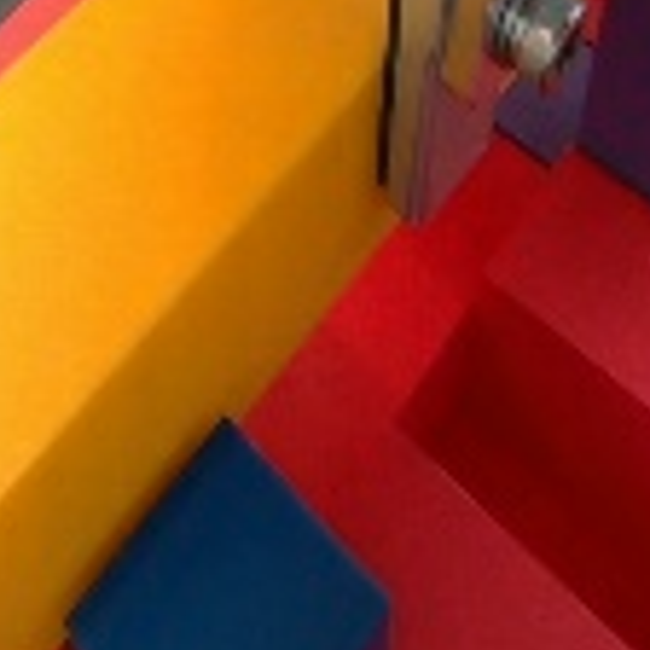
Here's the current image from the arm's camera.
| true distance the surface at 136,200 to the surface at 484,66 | 0.045 metres |
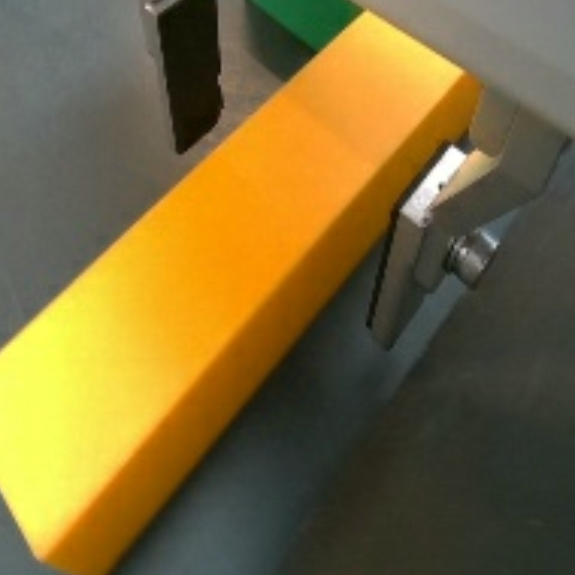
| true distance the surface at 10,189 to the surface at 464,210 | 0.161 metres |
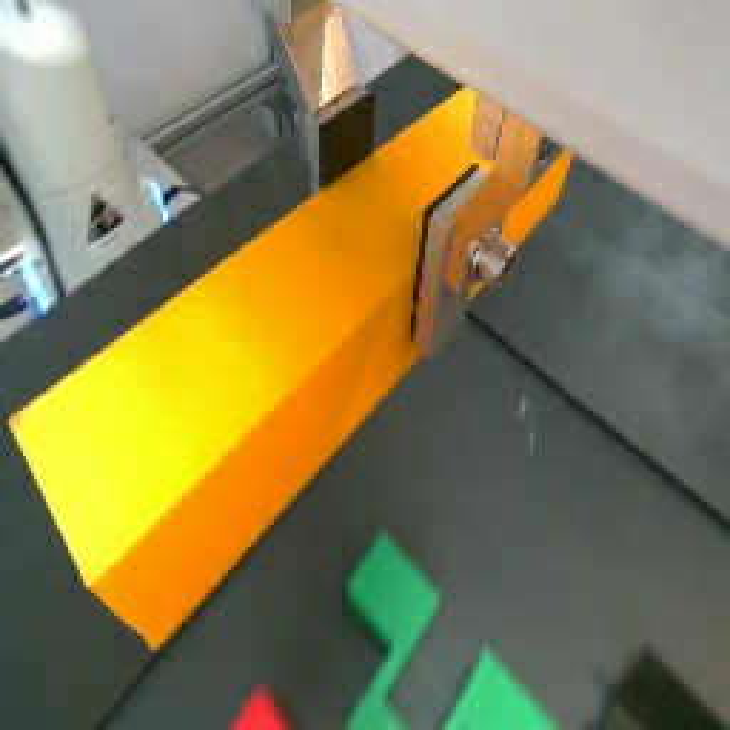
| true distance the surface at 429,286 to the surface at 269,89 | 0.848 metres |
